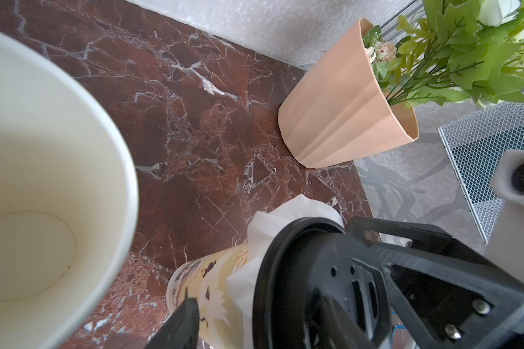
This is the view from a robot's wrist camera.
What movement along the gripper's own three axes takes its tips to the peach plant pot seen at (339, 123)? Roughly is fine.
Right by 12 cm; up by 2 cm; forward by 27 cm
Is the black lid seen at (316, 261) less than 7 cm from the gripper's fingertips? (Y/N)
Y
